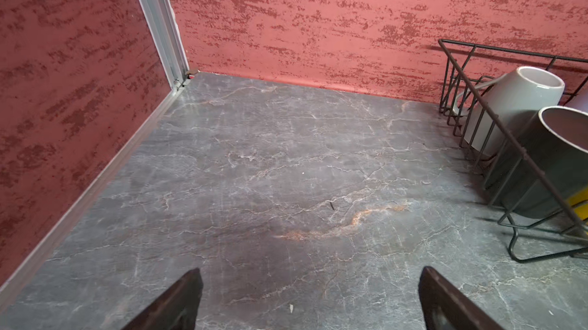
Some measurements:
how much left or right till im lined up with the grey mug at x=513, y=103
right 26.8 centimeters
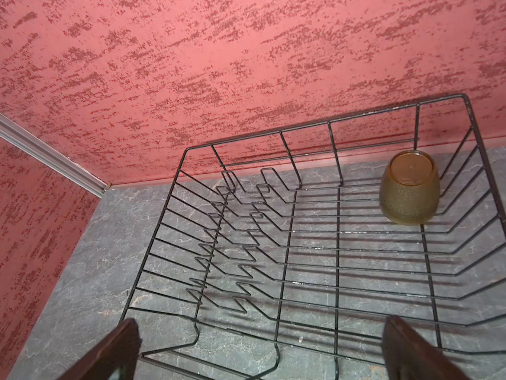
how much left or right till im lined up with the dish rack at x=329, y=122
right 11.2 centimeters
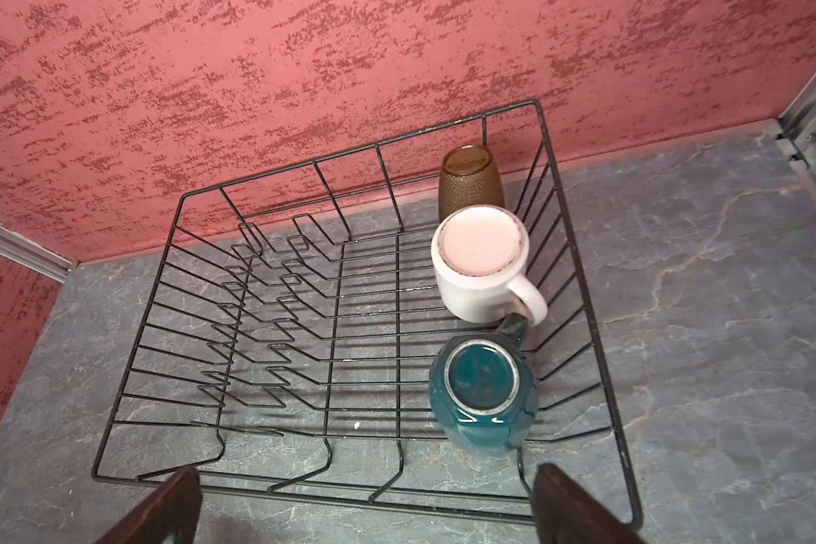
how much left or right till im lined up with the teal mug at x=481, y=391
right 8.0 centimeters
